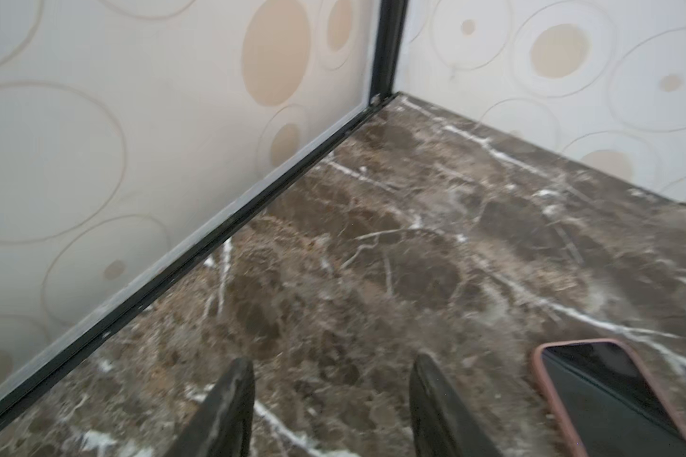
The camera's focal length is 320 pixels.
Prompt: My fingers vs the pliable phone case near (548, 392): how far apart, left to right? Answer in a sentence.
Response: The off-center distance of the pliable phone case near (548, 392) from the gripper centerline is 0.148 metres to the right.

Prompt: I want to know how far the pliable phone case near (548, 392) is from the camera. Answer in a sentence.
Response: From the look of it, the pliable phone case near (548, 392) is 0.214 metres from the camera.

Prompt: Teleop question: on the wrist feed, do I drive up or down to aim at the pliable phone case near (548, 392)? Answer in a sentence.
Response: From the wrist cam's viewpoint, getting the tool on the pliable phone case near (548, 392) means going down.

